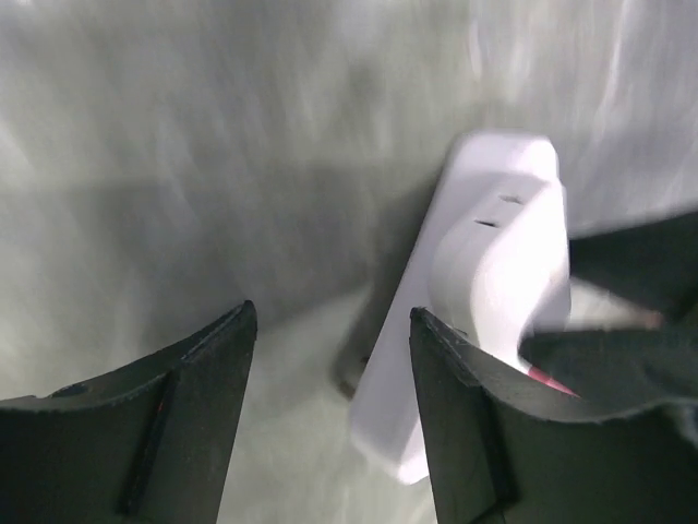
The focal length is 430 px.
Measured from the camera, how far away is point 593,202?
0.23m

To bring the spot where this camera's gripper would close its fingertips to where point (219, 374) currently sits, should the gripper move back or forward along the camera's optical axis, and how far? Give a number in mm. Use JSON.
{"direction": "back", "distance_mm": 37}

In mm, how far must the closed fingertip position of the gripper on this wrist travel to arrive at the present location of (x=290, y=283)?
20

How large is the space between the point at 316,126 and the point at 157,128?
4.8 cm

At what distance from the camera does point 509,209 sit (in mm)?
128

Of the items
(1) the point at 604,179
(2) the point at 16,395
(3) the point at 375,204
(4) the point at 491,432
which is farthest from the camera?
(1) the point at 604,179

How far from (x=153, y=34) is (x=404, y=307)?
11.5 cm

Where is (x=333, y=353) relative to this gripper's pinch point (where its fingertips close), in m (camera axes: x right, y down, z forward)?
(0.000, 0.020, 0.031)

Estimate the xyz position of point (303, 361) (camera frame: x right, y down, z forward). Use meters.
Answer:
(-0.018, 0.040, 0.174)

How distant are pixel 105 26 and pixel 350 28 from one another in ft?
0.22

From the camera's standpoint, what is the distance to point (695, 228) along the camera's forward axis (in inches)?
6.57

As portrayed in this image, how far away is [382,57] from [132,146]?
0.268 feet

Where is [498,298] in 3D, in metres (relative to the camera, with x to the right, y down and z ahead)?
(0.045, 0.010, 0.125)

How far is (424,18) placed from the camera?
140mm

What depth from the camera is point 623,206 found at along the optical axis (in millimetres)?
253

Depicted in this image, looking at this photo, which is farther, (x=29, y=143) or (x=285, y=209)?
(x=285, y=209)

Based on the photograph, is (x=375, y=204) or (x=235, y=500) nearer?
(x=375, y=204)

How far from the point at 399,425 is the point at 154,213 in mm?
111

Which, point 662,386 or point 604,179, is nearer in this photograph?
point 662,386

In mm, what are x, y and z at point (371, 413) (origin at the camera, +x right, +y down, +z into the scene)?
(9, 58, 166)

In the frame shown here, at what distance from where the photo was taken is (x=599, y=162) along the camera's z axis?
0.22 metres

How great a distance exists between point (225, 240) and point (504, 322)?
0.09 m

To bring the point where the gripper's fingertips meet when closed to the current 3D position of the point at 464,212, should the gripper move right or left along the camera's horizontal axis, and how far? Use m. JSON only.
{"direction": "right", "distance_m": 0.046}

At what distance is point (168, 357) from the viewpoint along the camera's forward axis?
9.5 centimetres

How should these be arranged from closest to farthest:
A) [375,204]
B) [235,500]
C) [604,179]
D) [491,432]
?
1. [491,432]
2. [375,204]
3. [235,500]
4. [604,179]

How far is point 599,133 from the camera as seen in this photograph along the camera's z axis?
8.38 inches

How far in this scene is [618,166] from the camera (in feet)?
0.76
